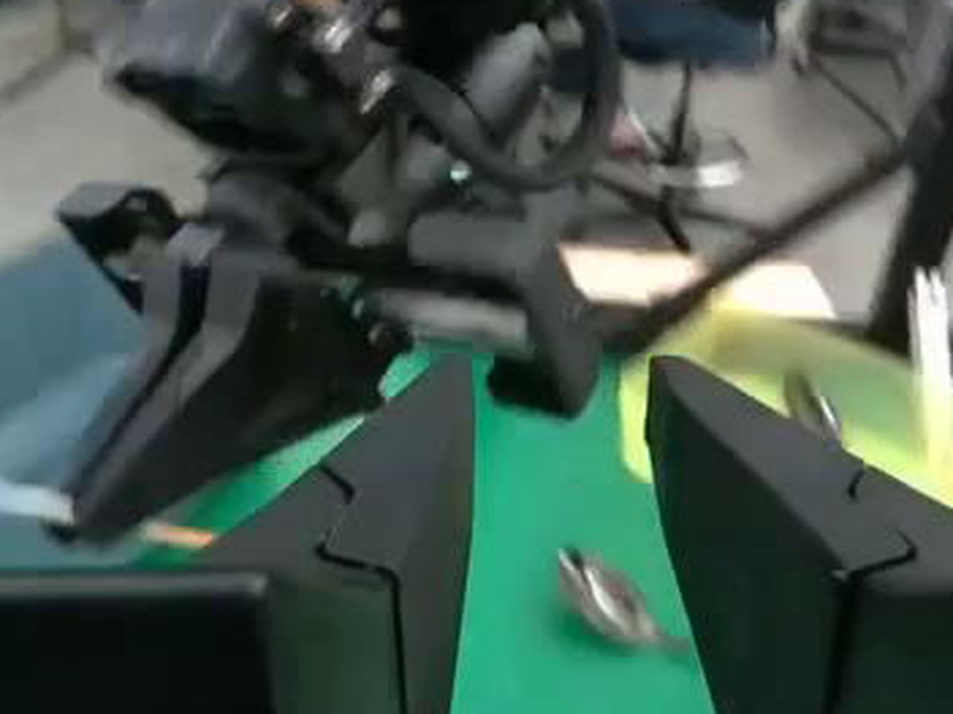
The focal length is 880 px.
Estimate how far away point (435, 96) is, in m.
0.237
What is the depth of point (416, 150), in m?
0.235
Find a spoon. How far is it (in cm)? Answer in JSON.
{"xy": [601, 595], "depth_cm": 49.4}
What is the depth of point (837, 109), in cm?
388.0
